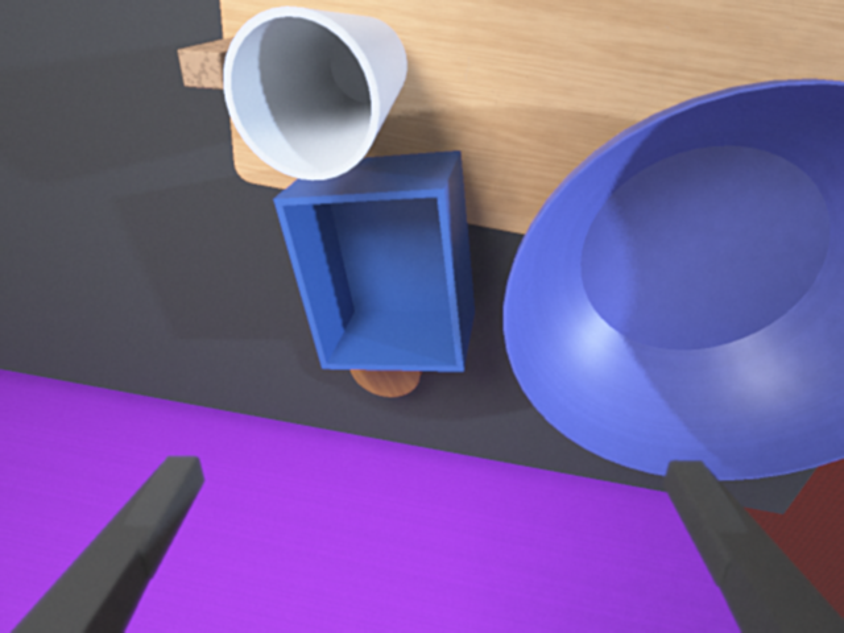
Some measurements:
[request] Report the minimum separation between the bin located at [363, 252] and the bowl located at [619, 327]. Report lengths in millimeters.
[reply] 28
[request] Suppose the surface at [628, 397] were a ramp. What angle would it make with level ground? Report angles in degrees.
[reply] 53
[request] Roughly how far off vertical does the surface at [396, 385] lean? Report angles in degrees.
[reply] 90
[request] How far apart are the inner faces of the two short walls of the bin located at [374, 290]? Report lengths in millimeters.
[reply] 109
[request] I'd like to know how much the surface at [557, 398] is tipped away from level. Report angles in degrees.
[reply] 72
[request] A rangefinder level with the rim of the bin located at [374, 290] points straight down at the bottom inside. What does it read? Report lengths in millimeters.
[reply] 64
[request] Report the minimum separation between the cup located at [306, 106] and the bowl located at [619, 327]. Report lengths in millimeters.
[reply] 84
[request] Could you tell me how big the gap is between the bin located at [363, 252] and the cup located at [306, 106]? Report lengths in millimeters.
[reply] 23
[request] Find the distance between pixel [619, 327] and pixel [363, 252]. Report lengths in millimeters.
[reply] 183
